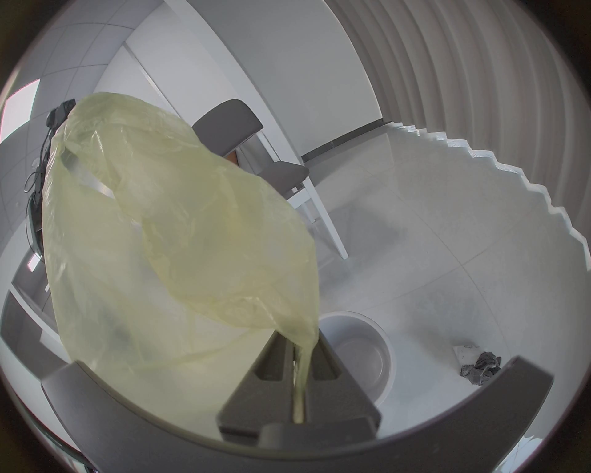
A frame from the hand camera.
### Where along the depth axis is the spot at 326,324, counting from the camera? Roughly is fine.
approx. 353 millimetres

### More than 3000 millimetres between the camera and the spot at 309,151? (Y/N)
N

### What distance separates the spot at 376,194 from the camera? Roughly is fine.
approx. 864 millimetres

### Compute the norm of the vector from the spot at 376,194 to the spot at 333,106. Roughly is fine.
approx. 1329 millimetres

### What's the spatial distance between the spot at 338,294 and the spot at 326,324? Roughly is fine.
approx. 274 millimetres

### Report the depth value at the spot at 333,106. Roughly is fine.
approx. 1436 millimetres

